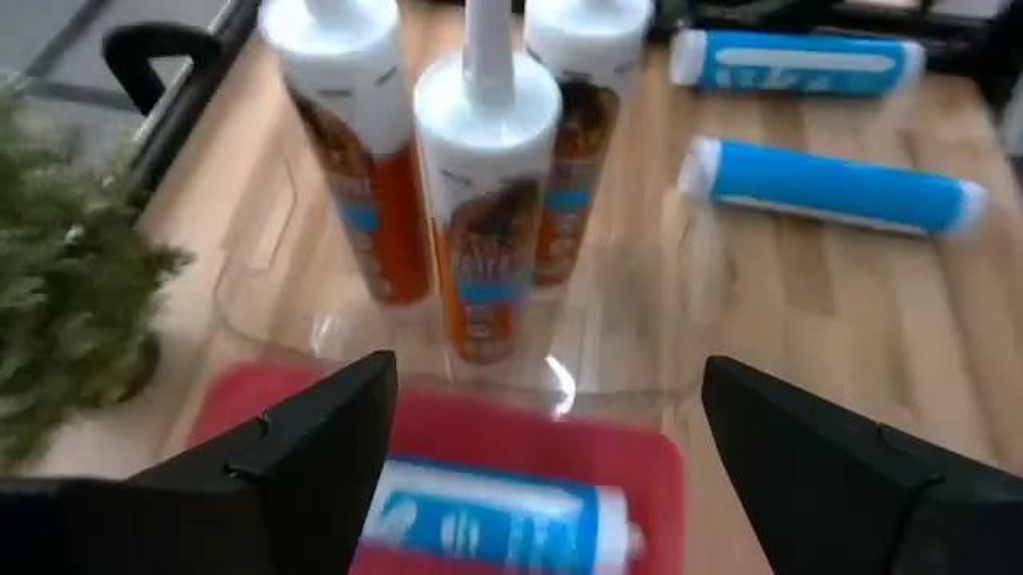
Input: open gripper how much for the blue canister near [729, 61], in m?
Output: approximately 0.048 meters
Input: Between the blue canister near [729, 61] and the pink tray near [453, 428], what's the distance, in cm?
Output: approximately 42.0 centimeters
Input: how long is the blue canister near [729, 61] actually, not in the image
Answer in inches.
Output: approximately 9.3 inches
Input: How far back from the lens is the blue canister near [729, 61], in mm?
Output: approximately 480 millimeters
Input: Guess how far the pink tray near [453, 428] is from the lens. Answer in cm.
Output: approximately 29.1 centimeters
